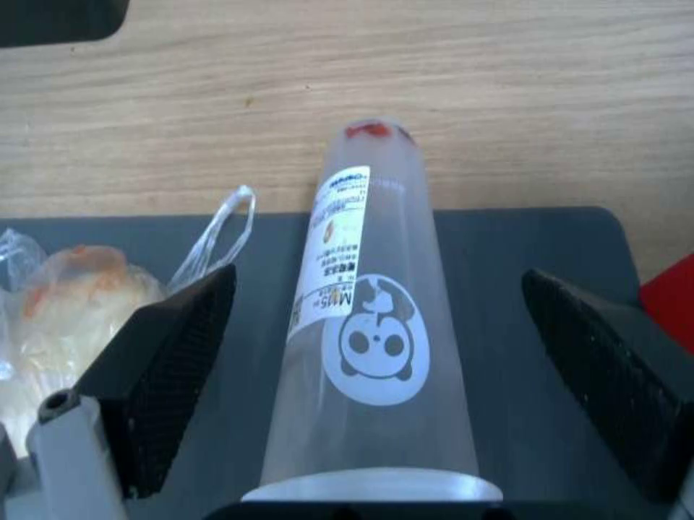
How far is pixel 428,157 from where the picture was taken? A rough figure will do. 24cm
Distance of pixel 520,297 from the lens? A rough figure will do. 20cm
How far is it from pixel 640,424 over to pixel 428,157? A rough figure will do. 18cm
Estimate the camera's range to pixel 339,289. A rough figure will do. 13cm
